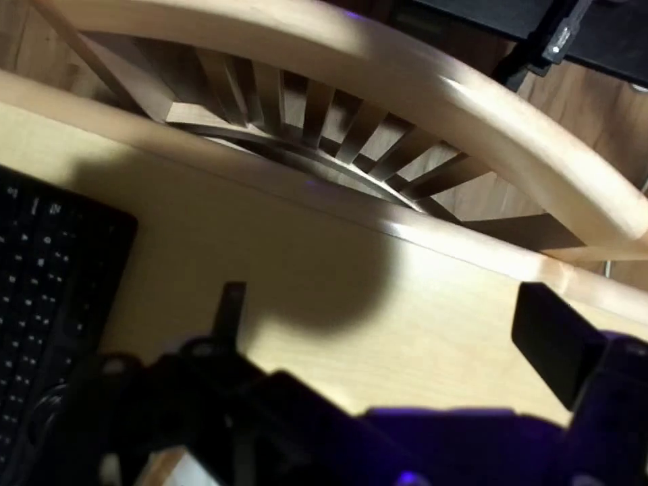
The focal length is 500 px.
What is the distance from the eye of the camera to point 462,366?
43.1 centimetres

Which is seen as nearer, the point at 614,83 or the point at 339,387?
the point at 339,387

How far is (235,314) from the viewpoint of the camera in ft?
0.435

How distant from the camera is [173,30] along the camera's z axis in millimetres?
322

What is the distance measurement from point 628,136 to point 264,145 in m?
1.063

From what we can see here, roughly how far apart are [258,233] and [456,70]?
19.8 centimetres

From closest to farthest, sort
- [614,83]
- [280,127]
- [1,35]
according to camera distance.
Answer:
1. [280,127]
2. [1,35]
3. [614,83]

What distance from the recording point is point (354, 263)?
0.417m

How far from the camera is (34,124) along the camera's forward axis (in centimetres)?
39.4

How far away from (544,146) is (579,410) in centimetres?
24.4

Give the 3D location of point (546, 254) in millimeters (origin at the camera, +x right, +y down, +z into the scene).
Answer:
(187, 10, 436)

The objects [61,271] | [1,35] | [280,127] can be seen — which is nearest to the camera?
[61,271]

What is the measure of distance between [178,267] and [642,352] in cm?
35.3

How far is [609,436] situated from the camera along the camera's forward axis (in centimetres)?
8.7

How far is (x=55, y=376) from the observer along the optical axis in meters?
0.401

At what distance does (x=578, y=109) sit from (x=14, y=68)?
1.354 metres

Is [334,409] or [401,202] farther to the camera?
[401,202]

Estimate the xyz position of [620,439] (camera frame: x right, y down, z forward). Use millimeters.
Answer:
(50, 33, 87)

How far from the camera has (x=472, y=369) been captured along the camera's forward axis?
431 millimetres

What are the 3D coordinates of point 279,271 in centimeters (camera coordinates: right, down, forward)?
(-3.8, 2.4, 41.7)

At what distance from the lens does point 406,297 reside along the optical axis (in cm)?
42.2

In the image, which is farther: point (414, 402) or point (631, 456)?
point (414, 402)

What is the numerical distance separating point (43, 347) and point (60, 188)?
0.134m
